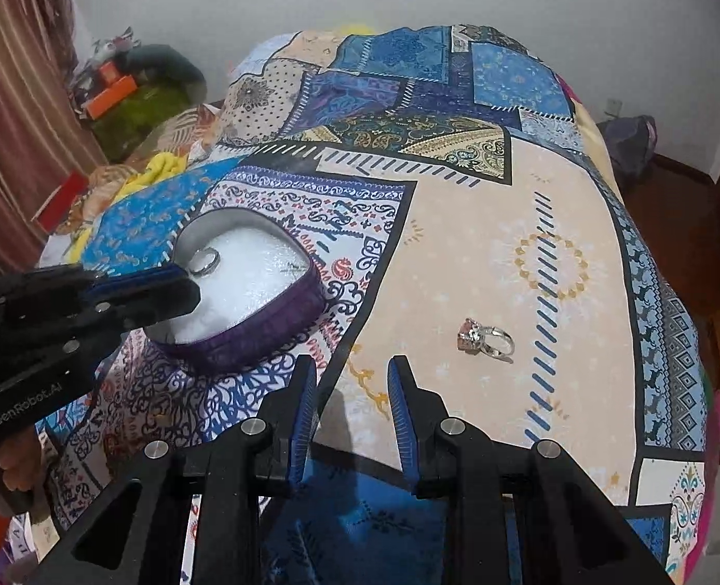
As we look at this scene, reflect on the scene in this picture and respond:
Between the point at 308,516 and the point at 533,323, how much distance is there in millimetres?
149

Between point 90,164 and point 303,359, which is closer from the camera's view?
point 303,359

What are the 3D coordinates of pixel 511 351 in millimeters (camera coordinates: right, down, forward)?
(80, 31, 155)

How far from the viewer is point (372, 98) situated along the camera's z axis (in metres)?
0.478

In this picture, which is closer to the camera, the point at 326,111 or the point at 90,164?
the point at 326,111

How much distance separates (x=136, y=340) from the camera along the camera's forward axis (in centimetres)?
19.4

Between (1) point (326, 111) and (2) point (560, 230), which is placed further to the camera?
(1) point (326, 111)

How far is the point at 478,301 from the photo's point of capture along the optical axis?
17.4 cm

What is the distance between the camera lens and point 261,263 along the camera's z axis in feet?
0.582

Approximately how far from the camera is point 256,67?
55.1 cm

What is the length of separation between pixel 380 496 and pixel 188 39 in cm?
197.5

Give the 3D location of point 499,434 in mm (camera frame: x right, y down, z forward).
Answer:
(65, 66, 129)

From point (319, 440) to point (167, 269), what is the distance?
0.111 metres

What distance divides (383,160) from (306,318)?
156 millimetres

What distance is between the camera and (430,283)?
0.183m

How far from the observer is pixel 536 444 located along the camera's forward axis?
6.8 cm

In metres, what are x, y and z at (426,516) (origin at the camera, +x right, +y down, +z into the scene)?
(0.027, 0.087, 0.101)

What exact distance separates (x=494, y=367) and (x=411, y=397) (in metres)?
0.078

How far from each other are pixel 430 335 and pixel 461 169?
15.1cm

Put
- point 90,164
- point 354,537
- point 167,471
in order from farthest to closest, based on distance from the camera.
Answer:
point 90,164 > point 354,537 > point 167,471

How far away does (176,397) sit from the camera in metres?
0.151

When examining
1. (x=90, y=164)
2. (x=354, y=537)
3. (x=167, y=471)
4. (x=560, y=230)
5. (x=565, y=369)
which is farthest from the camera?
(x=90, y=164)

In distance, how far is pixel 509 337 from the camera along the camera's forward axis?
160 millimetres
